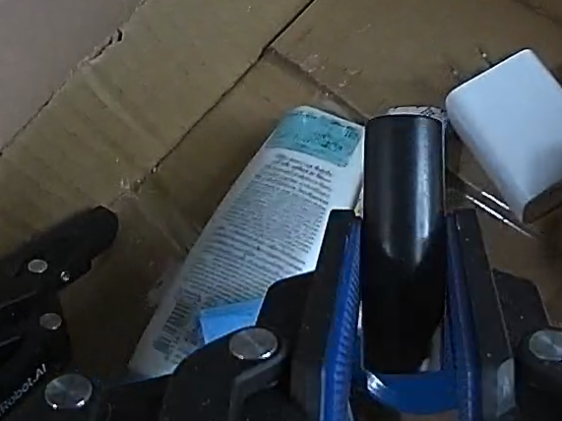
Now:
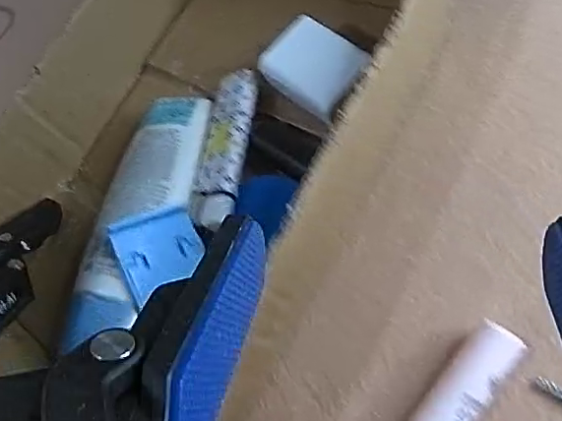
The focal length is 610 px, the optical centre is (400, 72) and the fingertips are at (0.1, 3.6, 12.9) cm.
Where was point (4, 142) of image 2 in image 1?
[55, 123]
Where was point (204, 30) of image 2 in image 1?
[357, 19]
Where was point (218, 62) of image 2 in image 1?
[375, 72]
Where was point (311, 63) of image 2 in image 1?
[518, 116]
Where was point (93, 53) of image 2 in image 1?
[201, 20]
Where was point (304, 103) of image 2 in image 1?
[494, 170]
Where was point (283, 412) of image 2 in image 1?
out of view
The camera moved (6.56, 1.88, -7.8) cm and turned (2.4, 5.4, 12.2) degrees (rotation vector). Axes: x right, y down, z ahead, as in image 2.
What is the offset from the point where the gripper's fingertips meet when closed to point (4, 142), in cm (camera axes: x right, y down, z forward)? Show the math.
Match in image 1: (55, 123)
Lens distortion: significant, but it mostly cancels in the depth
Corrected for the turn = (55, 123) rotated by (-2.4, -5.4, -12.2) degrees = (-5, 236)
Parallax in y = 236 - 142 = 94 px
Pixels from centre = 236 - 72 = 164 px
Depth = (focal length * move down - pixels from centre * move ahead) / parallax = (610 * 1.88 - 164 * (-7.8)) / 94 = (1146.8 - (-1279.2)) / 94 = 2426 / 94 = 25.8 cm
Right of the camera: about -19.9 cm
Down from the camera: about 3.5 cm
Offset = (right, down, depth) - fingertips = (-19.9, 3.5, 25.8) - (0.1, 3.6, 12.9) = (-20.0, -0.1, 12.9) cm
If I closed now, would that point be between the fingertips? no
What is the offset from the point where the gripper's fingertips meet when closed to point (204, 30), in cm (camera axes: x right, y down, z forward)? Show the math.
Match in image 1: (357, 19)
Lens distortion: too large to triangulate
Depth: about 32.9 cm
Right of the camera: about -11.0 cm
Down from the camera: about -2.4 cm
Offset = (right, down, depth) - fingertips = (-11.0, -2.4, 32.9) - (0.1, 3.6, 12.9) = (-11.1, -6.0, 20.0) cm
If I closed now, would that point be between the fingertips? no
